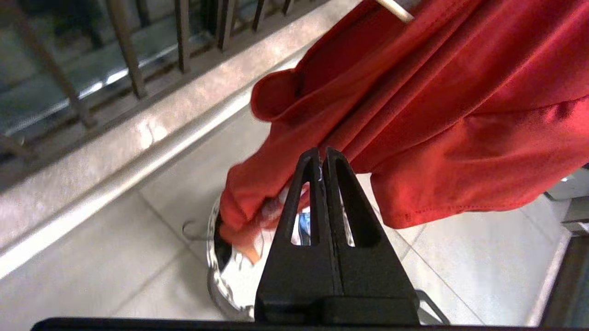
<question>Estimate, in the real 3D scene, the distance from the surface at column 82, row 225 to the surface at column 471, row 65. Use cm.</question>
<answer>95 cm.</answer>
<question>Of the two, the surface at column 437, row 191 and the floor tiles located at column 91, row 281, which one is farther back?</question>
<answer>The floor tiles located at column 91, row 281.</answer>
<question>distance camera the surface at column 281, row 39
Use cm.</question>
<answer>94 cm.</answer>
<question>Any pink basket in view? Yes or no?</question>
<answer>No.</answer>
